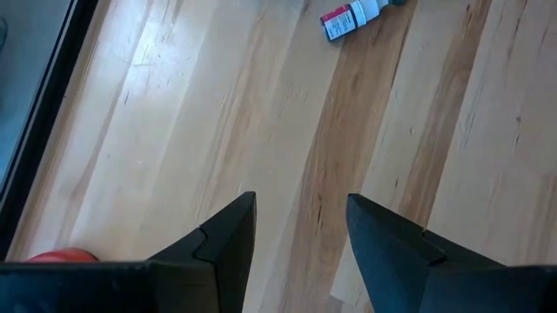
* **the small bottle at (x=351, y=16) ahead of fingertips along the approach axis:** 124 mm
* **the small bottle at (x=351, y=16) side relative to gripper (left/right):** right
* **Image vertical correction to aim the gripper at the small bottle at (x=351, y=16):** up
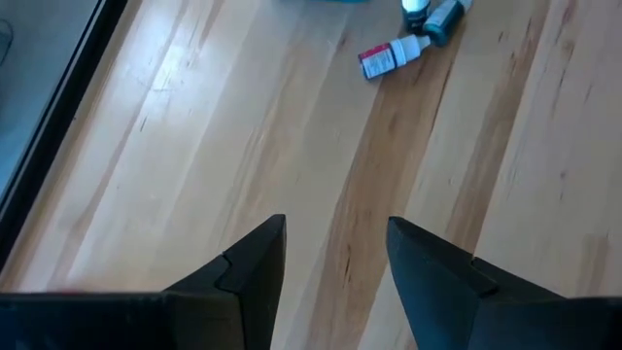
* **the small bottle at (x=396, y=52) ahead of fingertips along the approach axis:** 128 mm
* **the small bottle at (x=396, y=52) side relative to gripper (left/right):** right
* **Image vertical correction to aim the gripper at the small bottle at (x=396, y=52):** up
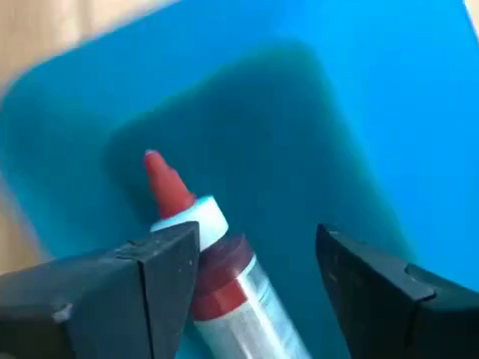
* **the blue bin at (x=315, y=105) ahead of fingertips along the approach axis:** 52 mm
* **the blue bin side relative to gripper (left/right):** right
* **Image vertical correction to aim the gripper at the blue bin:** up
